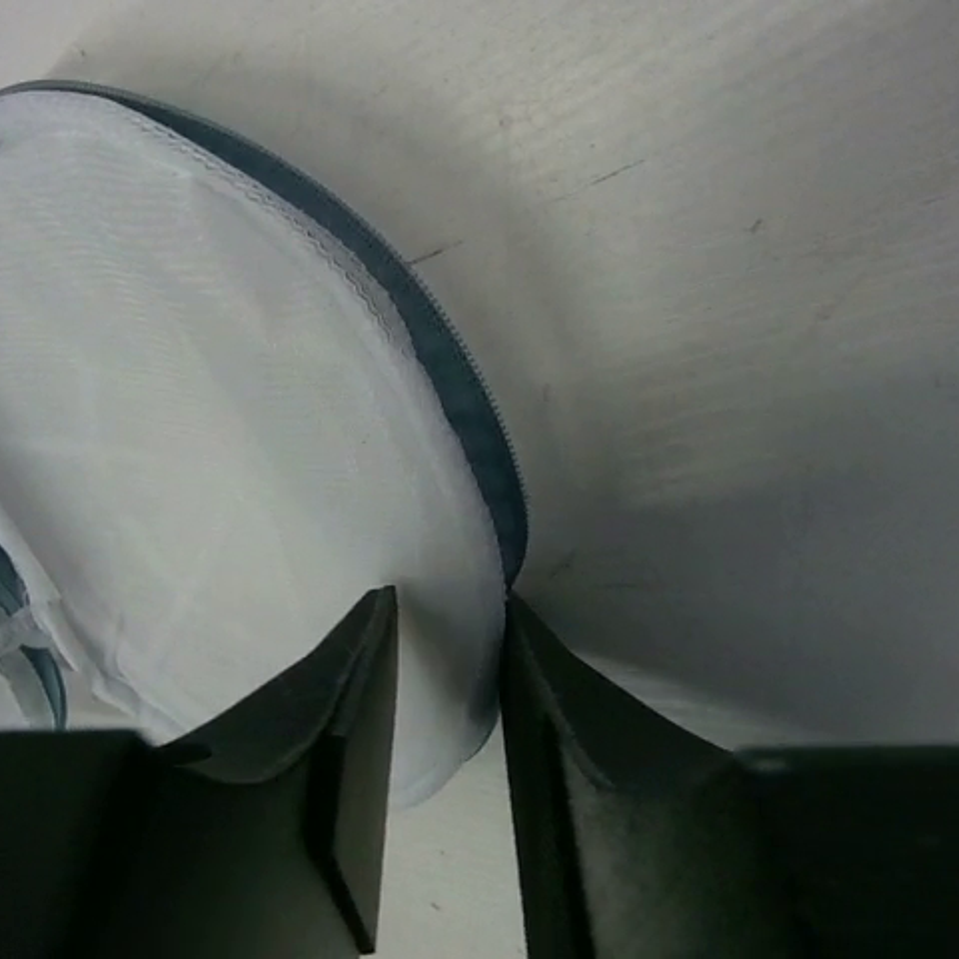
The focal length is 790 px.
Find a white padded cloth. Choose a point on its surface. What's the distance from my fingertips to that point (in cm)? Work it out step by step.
Where the fingertips would meet: at (444, 586), depth ≈ 14.9 cm
White padded cloth: at (188, 424), depth ≈ 15.9 cm
Forward = object depth − fingertip depth = 15.9 − 14.9 = 1.0 cm
Right of the fingertips ≈ -5.2 cm
Down from the fingertips ≈ -3.2 cm
Total distance = √(forward² + right² + down²) = √(1.0² + (-5.2)² + (-3.2)²) = 6.2 cm
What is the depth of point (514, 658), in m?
0.121
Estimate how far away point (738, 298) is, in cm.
10.0
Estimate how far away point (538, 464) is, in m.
0.130
